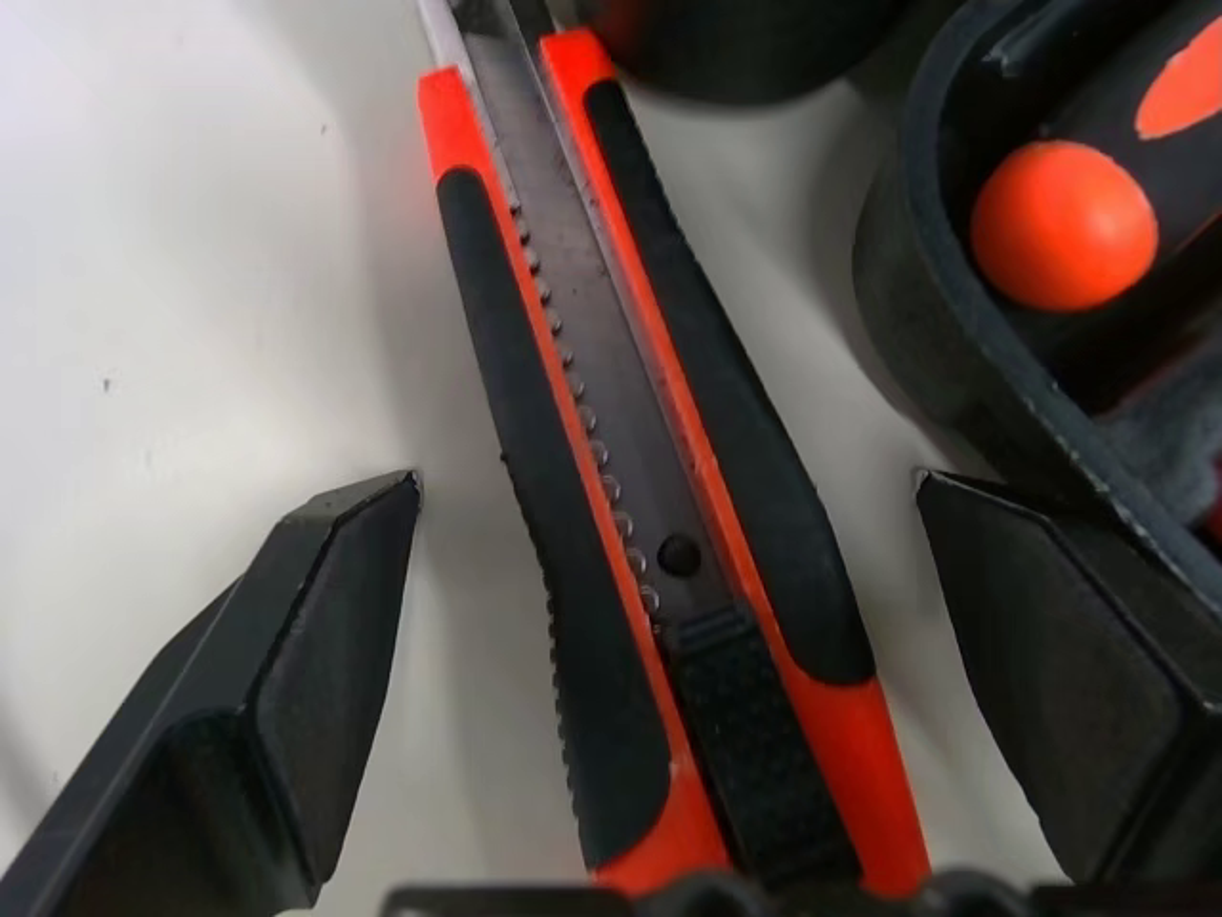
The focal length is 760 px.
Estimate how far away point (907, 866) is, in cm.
7.3
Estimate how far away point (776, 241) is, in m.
0.111
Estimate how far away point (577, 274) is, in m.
0.096
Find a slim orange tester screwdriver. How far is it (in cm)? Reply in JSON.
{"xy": [728, 734], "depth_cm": 7.7}
